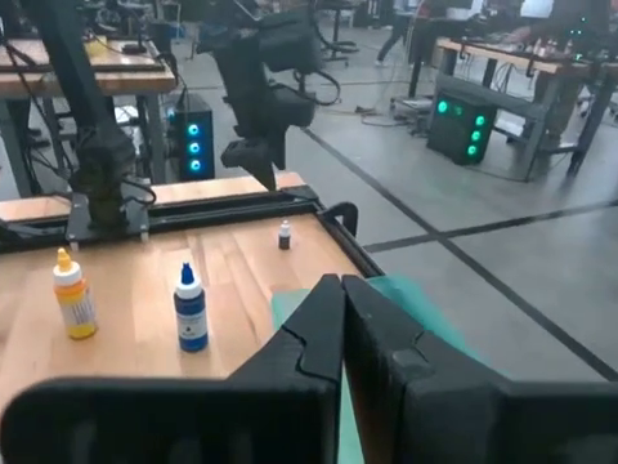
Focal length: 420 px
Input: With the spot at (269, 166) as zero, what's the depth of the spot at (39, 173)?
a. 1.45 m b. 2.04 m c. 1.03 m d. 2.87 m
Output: a.
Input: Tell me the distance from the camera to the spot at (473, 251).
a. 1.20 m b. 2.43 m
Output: b.
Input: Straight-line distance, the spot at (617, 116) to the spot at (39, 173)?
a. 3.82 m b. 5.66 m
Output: b.
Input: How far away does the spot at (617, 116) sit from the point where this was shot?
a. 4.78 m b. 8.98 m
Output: a.
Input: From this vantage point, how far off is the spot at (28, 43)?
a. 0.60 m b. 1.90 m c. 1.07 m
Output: b.
